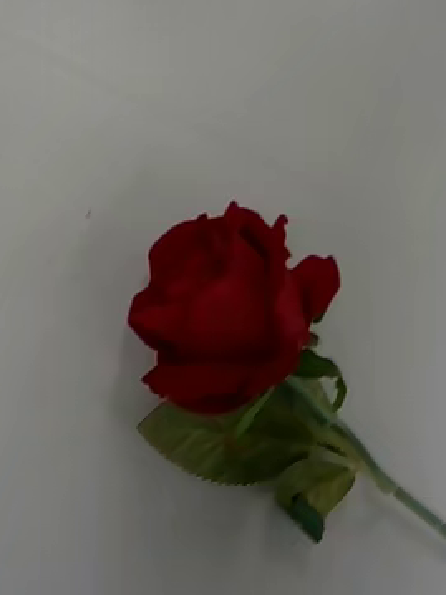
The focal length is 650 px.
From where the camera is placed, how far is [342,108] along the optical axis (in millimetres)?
351

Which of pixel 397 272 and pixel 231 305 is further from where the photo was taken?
pixel 397 272

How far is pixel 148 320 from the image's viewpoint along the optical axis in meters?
0.242

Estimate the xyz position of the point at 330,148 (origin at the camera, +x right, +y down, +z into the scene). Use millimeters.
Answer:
(58, -80, 343)

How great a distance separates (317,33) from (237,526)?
0.847ft

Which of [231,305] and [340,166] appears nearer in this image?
[231,305]

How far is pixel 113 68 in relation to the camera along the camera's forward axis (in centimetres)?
30.3

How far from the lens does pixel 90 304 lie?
0.919ft

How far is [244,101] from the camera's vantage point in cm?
32.8

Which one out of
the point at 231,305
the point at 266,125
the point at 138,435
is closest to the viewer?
the point at 231,305

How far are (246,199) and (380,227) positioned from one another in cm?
7.8

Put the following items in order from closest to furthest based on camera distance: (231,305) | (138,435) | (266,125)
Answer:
(231,305) → (138,435) → (266,125)

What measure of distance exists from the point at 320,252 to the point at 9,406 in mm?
163

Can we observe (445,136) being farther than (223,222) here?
Yes

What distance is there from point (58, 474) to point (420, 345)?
18.8 cm

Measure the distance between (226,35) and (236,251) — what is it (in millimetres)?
148

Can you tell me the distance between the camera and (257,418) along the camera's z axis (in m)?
0.289

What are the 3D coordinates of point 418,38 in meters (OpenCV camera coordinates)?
(0.121, -0.159, 0.384)

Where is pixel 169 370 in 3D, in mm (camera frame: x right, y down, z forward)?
(-20, 26, 249)

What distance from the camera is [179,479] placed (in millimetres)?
282

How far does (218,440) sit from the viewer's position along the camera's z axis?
28.3 cm

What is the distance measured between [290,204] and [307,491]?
0.439 feet

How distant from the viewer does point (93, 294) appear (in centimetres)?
28.1
